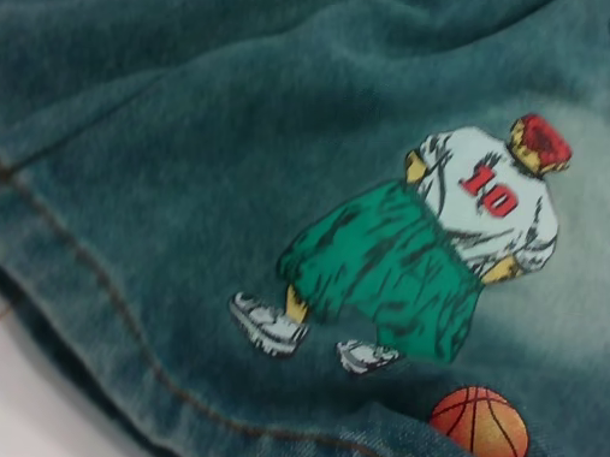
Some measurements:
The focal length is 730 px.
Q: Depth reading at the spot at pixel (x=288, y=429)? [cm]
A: around 18.4 cm
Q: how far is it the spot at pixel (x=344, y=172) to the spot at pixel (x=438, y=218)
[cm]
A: around 3.6 cm
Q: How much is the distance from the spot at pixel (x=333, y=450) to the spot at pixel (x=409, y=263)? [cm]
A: around 7.0 cm
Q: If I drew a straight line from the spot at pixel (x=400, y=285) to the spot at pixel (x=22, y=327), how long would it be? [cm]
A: around 10.7 cm
